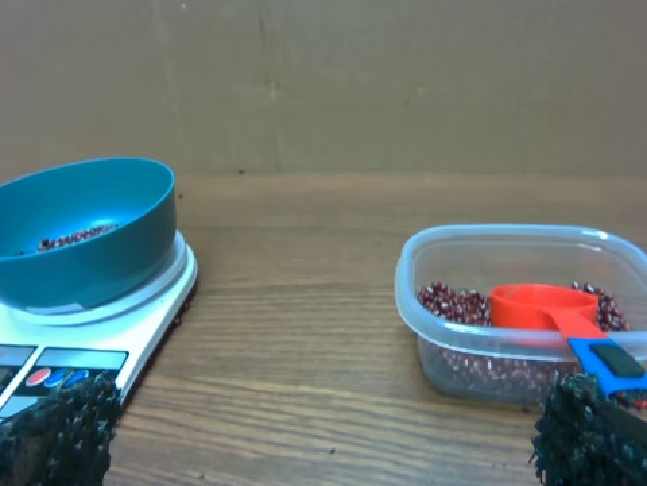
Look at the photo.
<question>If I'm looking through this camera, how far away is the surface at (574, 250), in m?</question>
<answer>0.305</answer>
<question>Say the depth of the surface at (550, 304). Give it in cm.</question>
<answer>28.8</answer>
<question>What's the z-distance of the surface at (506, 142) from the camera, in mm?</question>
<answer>550</answer>
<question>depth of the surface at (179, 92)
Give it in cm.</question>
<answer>59.7</answer>
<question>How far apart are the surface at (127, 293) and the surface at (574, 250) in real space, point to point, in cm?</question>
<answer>33.2</answer>
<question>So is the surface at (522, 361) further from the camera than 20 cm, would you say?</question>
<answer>Yep</answer>
